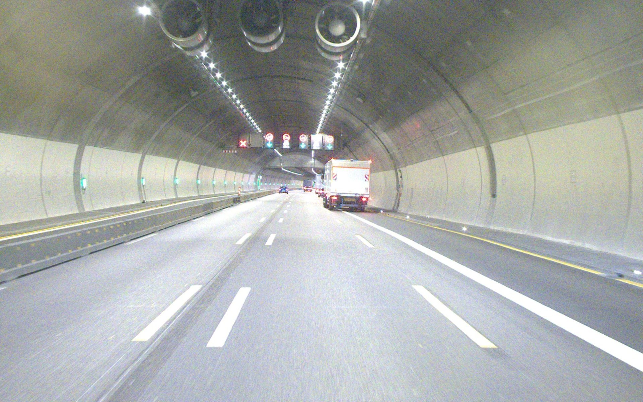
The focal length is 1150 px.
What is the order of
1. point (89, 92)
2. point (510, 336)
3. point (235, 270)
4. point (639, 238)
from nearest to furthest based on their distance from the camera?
point (510, 336) → point (235, 270) → point (639, 238) → point (89, 92)

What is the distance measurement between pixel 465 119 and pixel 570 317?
32.6 m

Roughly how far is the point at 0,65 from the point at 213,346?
23.6 m

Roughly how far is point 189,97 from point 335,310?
53.6 m

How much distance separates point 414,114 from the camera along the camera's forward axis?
59.6m

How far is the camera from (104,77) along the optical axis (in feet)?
146

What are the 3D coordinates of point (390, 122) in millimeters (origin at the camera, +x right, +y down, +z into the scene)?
(4511, -4669, 72785)

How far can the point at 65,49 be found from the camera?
3637cm

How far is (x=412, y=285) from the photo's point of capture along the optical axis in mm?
17163

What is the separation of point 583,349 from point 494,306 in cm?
380

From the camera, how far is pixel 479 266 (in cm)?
2139

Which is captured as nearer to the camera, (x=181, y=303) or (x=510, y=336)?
(x=510, y=336)

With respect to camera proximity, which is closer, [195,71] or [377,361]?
[377,361]

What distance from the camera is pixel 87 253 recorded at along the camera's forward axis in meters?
23.0

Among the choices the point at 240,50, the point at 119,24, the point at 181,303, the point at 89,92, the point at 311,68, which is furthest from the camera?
the point at 311,68

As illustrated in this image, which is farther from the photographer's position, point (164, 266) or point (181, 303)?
point (164, 266)

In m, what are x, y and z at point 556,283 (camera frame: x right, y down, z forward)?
(3.69, 1.34, 17.84)

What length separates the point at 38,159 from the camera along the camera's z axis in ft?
136

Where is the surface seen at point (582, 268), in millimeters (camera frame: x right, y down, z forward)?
(4764, 1293, 20792)

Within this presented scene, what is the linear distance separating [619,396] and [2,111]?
2959cm

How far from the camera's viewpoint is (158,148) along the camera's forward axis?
71964mm

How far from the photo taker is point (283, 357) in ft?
32.7

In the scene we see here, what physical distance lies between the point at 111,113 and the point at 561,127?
26.0m
